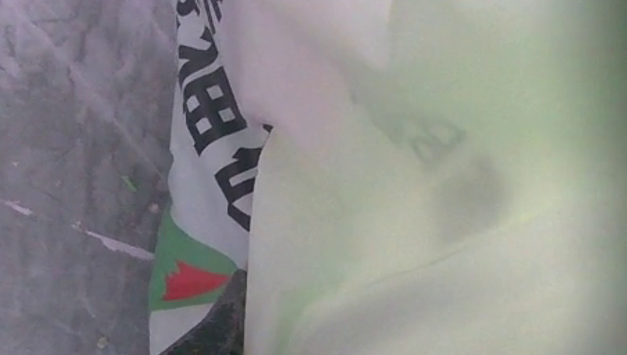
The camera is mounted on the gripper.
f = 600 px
Question: Depth estimate for pixel (x=475, y=284), please. Reply in plain English.
Answer: Pixel (x=475, y=284) sits about 6.9 centimeters away.

Question: From the camera, how far is pixel (x=466, y=325)? Reply in plain English.
Answer: It's 6.7 centimeters away.

Question: Figure out whether pixel (x=176, y=258) or pixel (x=486, y=115) is nearer the camera. Reply in plain English.
Answer: It's pixel (x=486, y=115).

Question: Am I right that pixel (x=409, y=316) is closer to the camera than pixel (x=67, y=243), or not? Answer yes or no.
Answer: yes

Question: Estimate how far pixel (x=511, y=272) lies from pixel (x=475, y=284) in the physical scene. Reply in plain English.
Answer: The distance is about 0.4 centimeters.

Question: Need depth of pixel (x=511, y=272) from the camera. Reply in plain English.
Answer: Maybe 6.8 centimeters.

